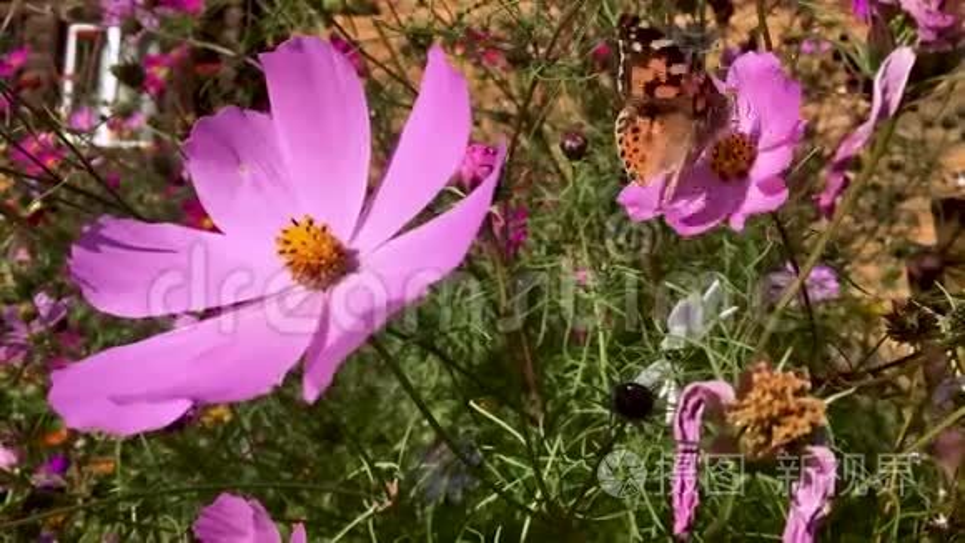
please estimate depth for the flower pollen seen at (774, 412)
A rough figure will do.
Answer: 37 centimeters
